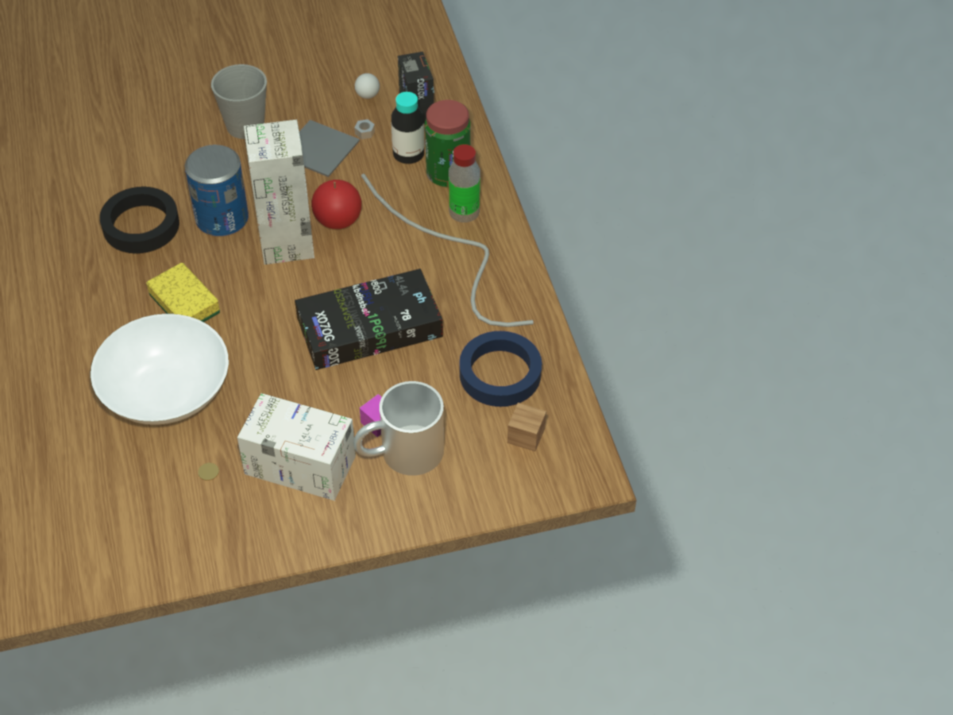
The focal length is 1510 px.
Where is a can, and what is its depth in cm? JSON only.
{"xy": [217, 190], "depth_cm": 201.4}
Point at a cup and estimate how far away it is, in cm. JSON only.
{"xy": [241, 97], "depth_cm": 222.1}
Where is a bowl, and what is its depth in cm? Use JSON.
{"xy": [160, 369], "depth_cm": 193.7}
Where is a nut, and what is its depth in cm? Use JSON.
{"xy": [363, 132], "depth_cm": 220.1}
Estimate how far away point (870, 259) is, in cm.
316.7
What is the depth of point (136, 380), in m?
1.92
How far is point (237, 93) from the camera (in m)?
2.21
